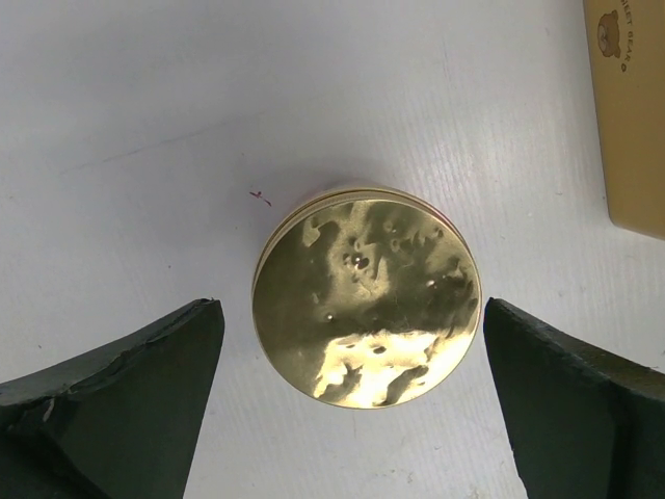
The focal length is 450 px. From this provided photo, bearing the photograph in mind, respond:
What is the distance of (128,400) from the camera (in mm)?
91

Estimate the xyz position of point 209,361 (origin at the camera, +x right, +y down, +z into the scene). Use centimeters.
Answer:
(-3.7, 3.4, 13.8)

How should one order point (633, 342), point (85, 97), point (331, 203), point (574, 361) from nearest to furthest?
point (574, 361)
point (331, 203)
point (85, 97)
point (633, 342)

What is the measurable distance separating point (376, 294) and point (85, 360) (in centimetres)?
9.0

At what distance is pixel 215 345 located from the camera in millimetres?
144

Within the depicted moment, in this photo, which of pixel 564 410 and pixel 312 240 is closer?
pixel 564 410

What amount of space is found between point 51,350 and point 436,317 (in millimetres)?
195

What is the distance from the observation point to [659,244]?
0.226m

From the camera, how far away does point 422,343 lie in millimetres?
159

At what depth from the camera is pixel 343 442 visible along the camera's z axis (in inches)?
9.77

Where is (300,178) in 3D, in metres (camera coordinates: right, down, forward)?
(-0.015, -0.034, 0.215)

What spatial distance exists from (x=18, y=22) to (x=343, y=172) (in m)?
0.152

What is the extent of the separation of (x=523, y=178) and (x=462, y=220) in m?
0.036

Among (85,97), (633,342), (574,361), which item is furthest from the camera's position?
(633,342)

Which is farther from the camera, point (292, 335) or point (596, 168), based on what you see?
point (596, 168)

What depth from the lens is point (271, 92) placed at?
20.6 cm

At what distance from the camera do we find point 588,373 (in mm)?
81

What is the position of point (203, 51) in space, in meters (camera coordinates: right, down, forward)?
(-0.057, -0.087, 0.201)

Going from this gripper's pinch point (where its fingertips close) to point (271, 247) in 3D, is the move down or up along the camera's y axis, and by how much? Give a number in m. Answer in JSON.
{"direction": "up", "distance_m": 0.020}

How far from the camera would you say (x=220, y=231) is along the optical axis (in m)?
0.220

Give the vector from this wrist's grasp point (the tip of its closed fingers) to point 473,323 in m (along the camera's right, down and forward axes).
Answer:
(0.044, 0.007, 0.010)

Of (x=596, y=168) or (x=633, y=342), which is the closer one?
(x=596, y=168)

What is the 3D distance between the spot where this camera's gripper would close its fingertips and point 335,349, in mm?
20

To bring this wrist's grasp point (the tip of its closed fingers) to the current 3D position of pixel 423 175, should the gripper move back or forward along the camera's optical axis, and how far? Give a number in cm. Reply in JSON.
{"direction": "forward", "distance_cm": 6.7}

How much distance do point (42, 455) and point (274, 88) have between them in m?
0.173

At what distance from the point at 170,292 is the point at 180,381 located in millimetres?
118

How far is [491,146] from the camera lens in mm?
213
